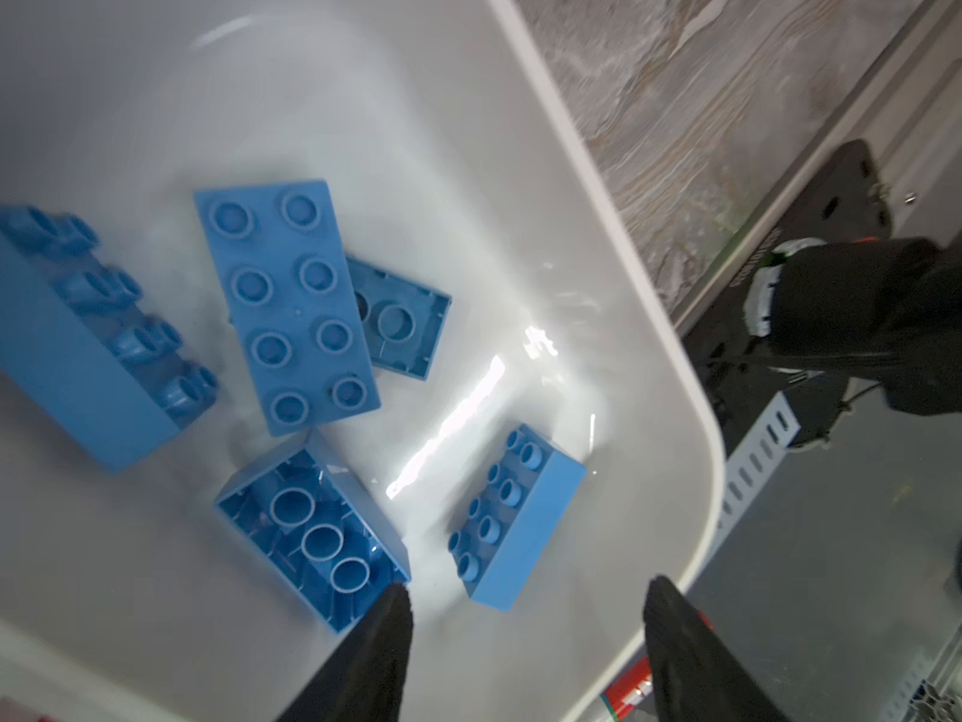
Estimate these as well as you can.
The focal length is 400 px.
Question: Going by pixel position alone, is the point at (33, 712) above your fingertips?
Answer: no

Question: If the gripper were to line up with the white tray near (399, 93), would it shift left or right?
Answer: left

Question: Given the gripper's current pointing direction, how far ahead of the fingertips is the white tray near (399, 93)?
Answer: 10.3 cm

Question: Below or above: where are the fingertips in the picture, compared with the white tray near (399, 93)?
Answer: below

